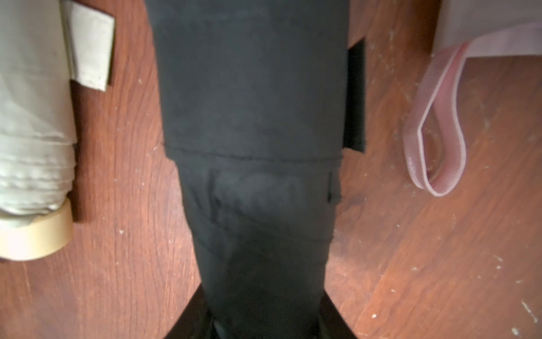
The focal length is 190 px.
From where this photo was taken, how far away is pixel column 489, row 190?
Answer: 94 millimetres
From where this photo was taken, how far away is pixel column 87, row 51?
Answer: 89 millimetres
From where this photo was taken, how far away is pixel column 192, row 323?
Answer: 61 millimetres
From where this photo was taken, how far away is pixel column 48, row 65?
Answer: 80 millimetres
From where this photo was taken, how far away is pixel column 89, row 268?
Answer: 133 millimetres
From where this photo was taken, how far away is pixel column 458, row 260?
Answer: 106 millimetres
Where along the depth axis is pixel column 299, row 301, counting from the camera?
Answer: 62 millimetres
